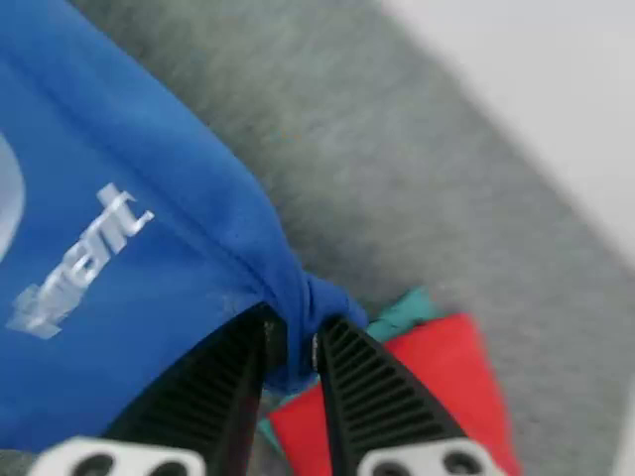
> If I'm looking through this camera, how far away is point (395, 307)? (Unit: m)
0.360 m
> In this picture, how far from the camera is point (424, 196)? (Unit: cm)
40.1 cm
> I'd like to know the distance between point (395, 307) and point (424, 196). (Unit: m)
0.107 m
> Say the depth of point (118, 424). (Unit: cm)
8.1 cm
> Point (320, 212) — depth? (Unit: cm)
35.3 cm
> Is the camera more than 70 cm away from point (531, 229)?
no
